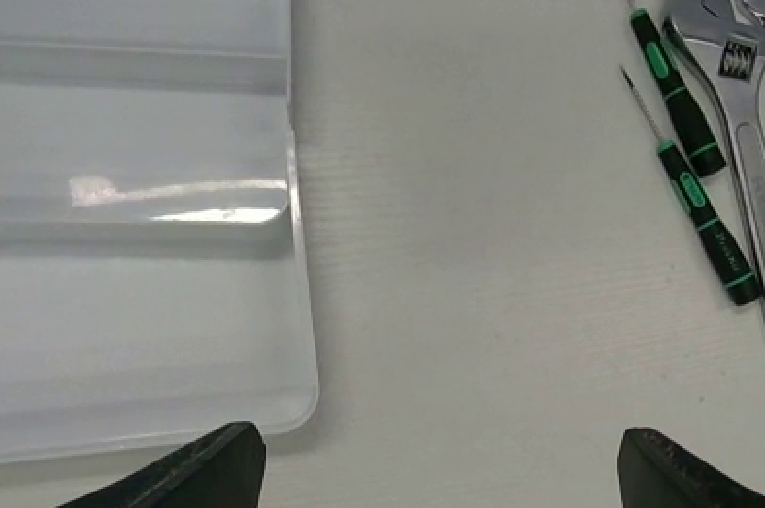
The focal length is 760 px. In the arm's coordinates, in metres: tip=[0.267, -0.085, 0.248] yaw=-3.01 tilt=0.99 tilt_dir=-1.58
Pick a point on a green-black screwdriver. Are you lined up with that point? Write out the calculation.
Green-black screwdriver: at (723, 251)
Spot straight below the gripper: (358, 430)
Gap right in the image: about 0.189 m
Gap up in the image: about 0.096 m
Image right, in the arm's axes = (cos(yaw), sin(yaw)) = (cos(-3.01), sin(-3.01)) = (-0.991, -0.131)
Image up, in the arm's axes = (-sin(yaw), cos(yaw)) = (0.131, -0.991)
Move = gap right * image right + gap up * image up = 0.189 * (-0.991, -0.131) + 0.096 * (0.131, -0.991) = (-0.175, -0.120) m
Target = tip + move = (0.267, -0.085) + (-0.175, -0.120) = (0.092, -0.205) m
Length of the move = sqrt((-0.175)^2 + (-0.120)^2) = 0.212 m
Lined up (within 0.02 m)? 0.212 >= 0.02, so no
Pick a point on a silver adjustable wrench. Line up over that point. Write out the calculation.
Silver adjustable wrench: at (729, 51)
Spot straight below the gripper: (358, 430)
Gap right in the image: about 0.196 m
Gap up in the image: about 0.209 m
Image right, in the arm's axes = (cos(yaw), sin(yaw)) = (cos(-3.01), sin(-3.01)) = (-0.991, -0.131)
Image up, in the arm's axes = (-sin(yaw), cos(yaw)) = (0.131, -0.991)
Move = gap right * image right + gap up * image up = 0.196 * (-0.991, -0.131) + 0.209 * (0.131, -0.991) = (-0.167, -0.233) m
Target = tip + move = (0.267, -0.085) + (-0.167, -0.233) = (0.100, -0.318) m
Length of the move = sqrt((-0.167)^2 + (-0.233)^2) = 0.287 m
Lined up to begin with (within 0.02 m)? 0.287 >= 0.02, so no
